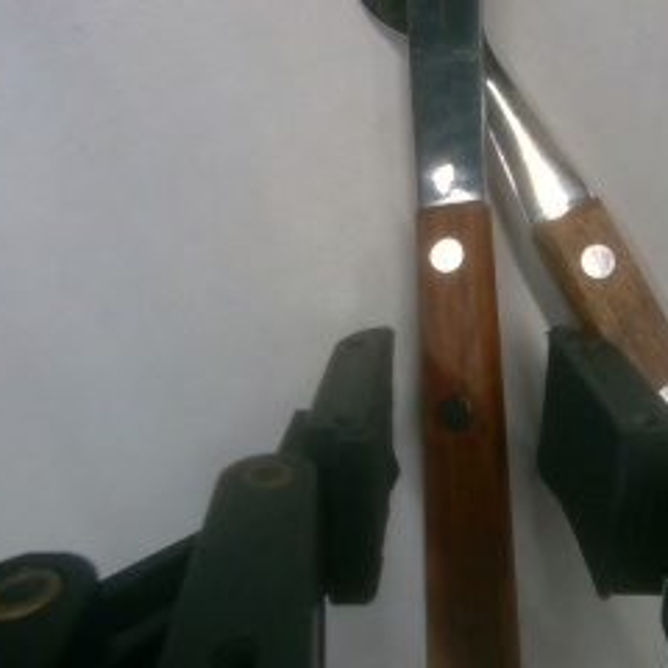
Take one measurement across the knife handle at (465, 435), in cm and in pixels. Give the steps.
Actual size ≈ 1.3 cm
Endpoints: (424, 437), (502, 435)
Size in pixels = sqrt((502 - 424)^2 + (437 - 435)^2) = 78 px
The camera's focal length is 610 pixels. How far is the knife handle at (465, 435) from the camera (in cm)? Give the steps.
Distance from the camera = focal length * actual size / size in pixels = 610 * 1.3 / 78 = 10.2 cm
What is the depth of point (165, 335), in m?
0.12
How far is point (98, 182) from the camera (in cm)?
12.3
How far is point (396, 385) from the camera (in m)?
0.12
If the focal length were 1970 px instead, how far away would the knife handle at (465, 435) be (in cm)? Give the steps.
Distance from the camera = focal length * actual size / size in pixels = 1970 * 1.3 / 78 = 32.8 cm
